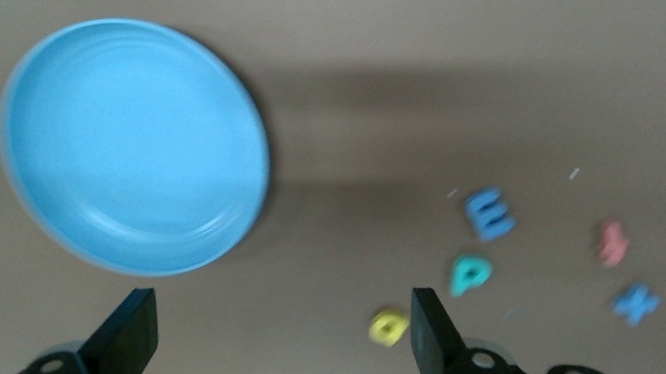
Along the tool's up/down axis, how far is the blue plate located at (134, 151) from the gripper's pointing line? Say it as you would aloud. Up: three centimetres
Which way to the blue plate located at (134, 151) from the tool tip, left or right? Left
